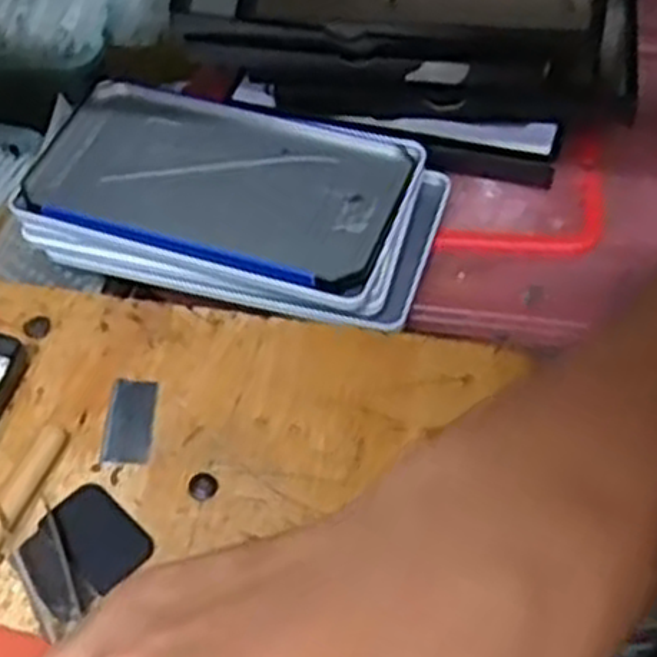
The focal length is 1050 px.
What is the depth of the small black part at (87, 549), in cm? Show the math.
Edge pixels: (39, 600), (134, 519)
True span ≈ 4.5 cm
Span in pixels = √((134 - 39)² + (600 - 519)²) = 125 px
Distance from the camera = focal length · true span / span in pixels = 1050 · 4.5 / 125 = 37.8 cm
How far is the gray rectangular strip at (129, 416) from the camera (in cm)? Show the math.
Edge pixels: (137, 380), (123, 465)
True span ≈ 3.4 cm
Span in pixels = √((137 - 123)² + (465 - 380)²) = 86 px
Distance from the camera = focal length · true span / span in pixels = 1050 · 3.4 / 86 = 41.5 cm
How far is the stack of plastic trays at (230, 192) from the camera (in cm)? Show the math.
Edge pixels: (30, 167), (430, 250)
True span ≈ 20.1 cm
Span in pixels = √((430 - 30)² + (250 - 167)²) = 409 px
Distance from the camera = focal length · true span / span in pixels = 1050 · 20.1 / 409 = 51.6 cm
